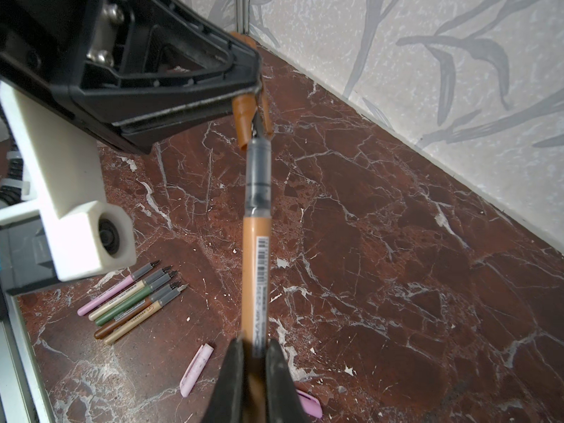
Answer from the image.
From the lens, the point at (x=144, y=117) is about 11 centimeters away.
The camera sees the point at (x=342, y=117) at a depth of 56 centimeters.
Measured in 3D, the distance from the point at (x=474, y=323) to the point at (x=144, y=117) is 48 centimeters.
A straight line from the point at (x=511, y=17) to the point at (x=404, y=53) would be 14 centimeters long.
The image puts the point at (x=474, y=323) at a depth of 38 centimeters.
Of the point at (x=100, y=107) and the point at (x=404, y=53), the lower depth value goes to the point at (x=100, y=107).
The distance between the lens and the point at (x=511, y=17) is 39 centimeters.
Along the camera's viewing axis, the point at (x=203, y=190) is 42 centimeters out.
